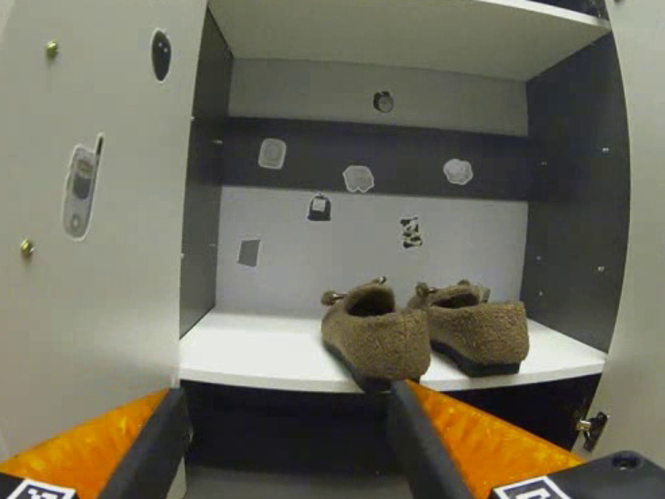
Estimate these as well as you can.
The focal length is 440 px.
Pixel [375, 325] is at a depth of 37.5 centimetres.
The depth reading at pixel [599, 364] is 43.4 centimetres.
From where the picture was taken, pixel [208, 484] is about 49.8 centimetres away.
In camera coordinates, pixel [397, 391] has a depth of 14.9 centimetres.
